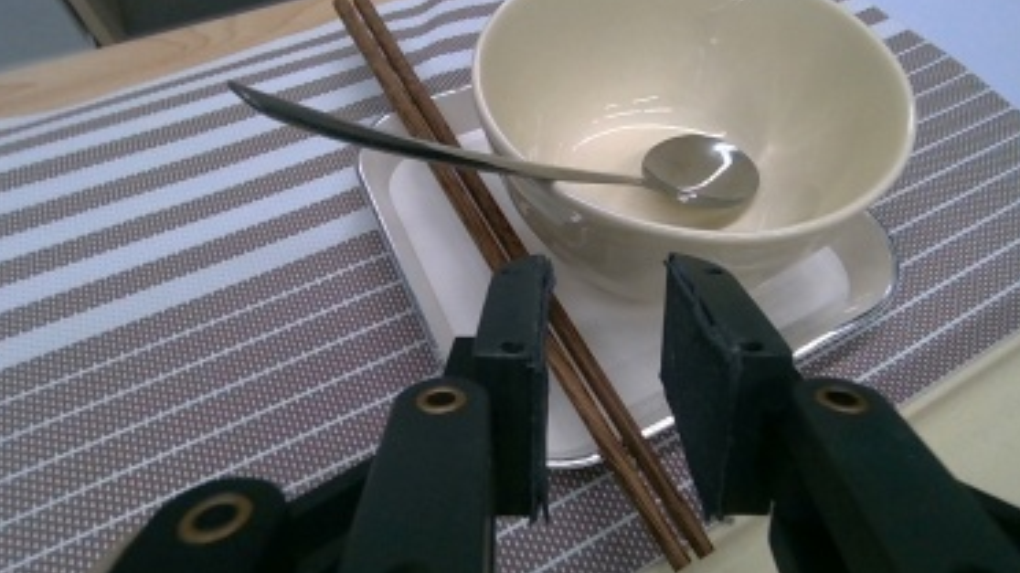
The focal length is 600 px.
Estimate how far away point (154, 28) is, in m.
1.278
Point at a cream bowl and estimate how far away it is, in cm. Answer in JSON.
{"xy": [645, 47], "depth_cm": 21.1}
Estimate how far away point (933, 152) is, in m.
0.247
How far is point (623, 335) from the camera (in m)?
0.192
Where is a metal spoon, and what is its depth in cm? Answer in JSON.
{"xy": [700, 171], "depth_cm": 21.0}
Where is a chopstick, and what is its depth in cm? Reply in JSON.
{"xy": [596, 401], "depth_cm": 16.1}
